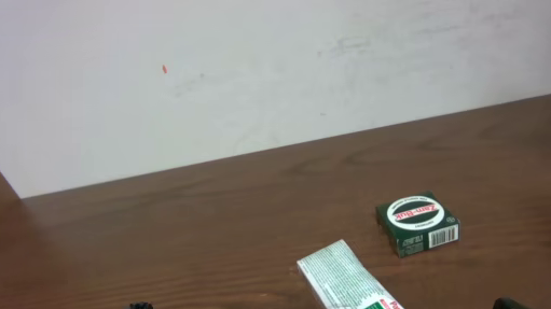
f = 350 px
the green Zam-Buk box at (421,225) depth estimate - 34 centimetres.
the green Zam-Buk box at (421,225) width across - 6 centimetres.
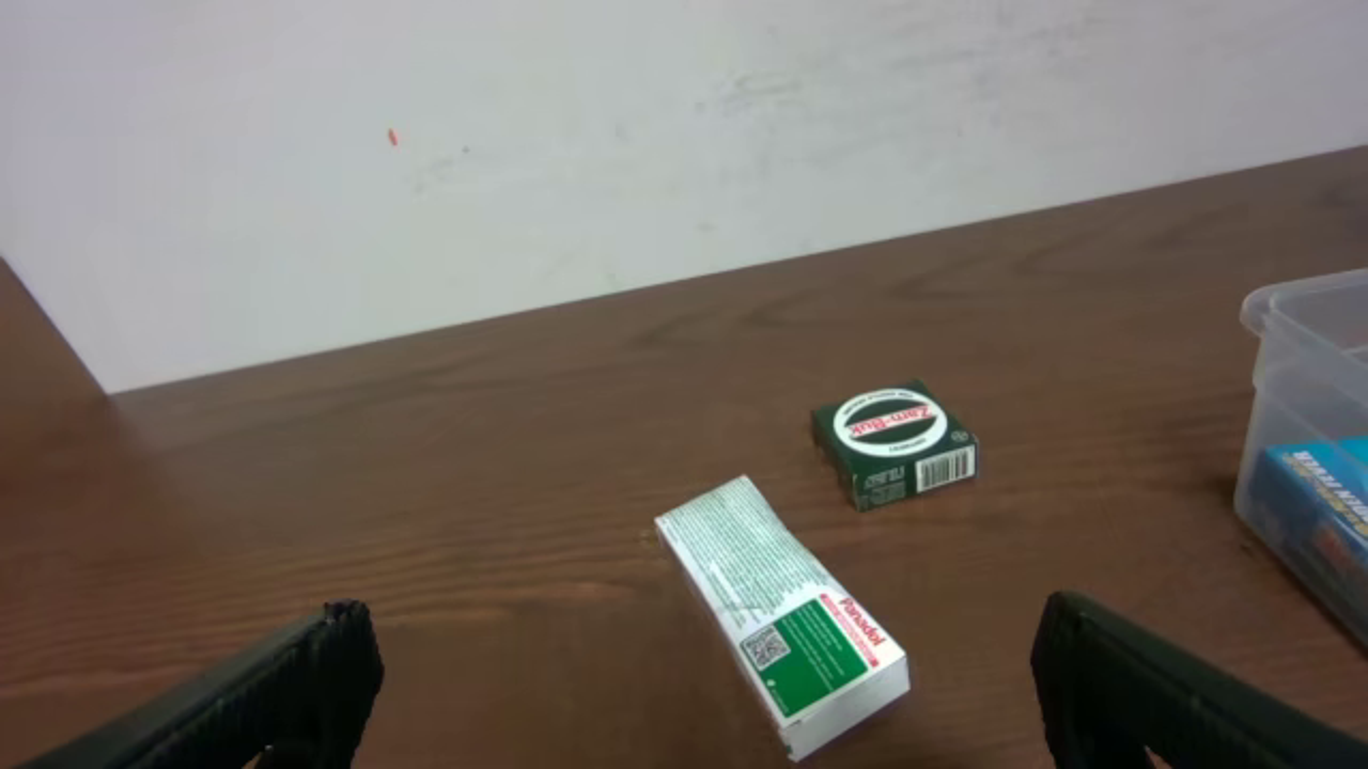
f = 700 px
the container at (1304,466) depth estimate - 25 centimetres.
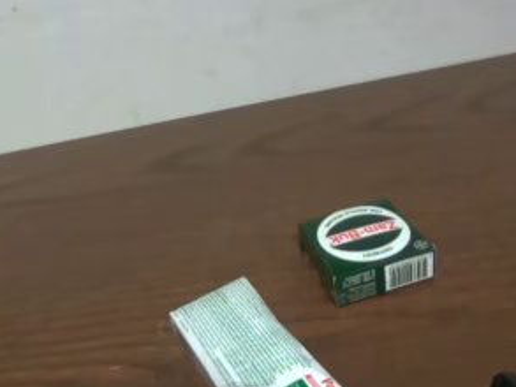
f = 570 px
the green Zam-Buk box at (372,254) depth estimate - 33 centimetres.
